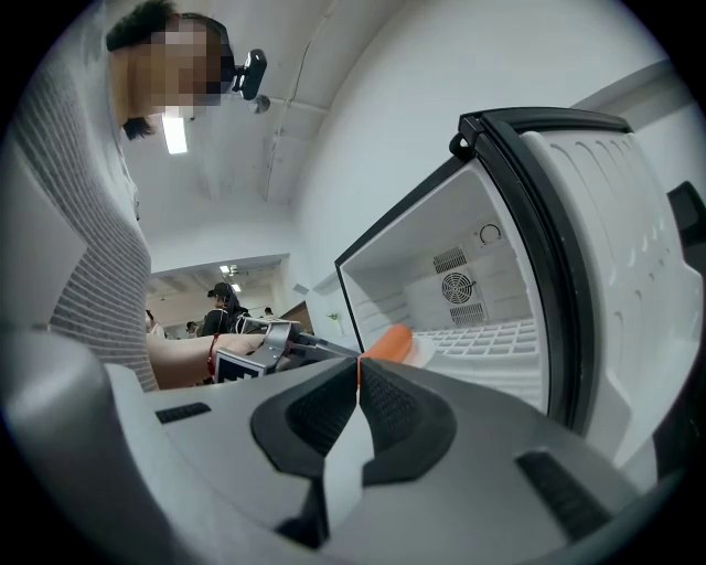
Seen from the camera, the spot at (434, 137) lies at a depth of 63.8 centimeters.
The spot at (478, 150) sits 11.4 centimeters from the camera.
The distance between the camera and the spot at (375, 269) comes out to 48.6 centimeters.
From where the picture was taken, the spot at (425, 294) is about 46.9 centimeters away.
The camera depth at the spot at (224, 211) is 195.0 centimeters.
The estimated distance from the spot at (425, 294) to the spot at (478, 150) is 40.3 centimeters.
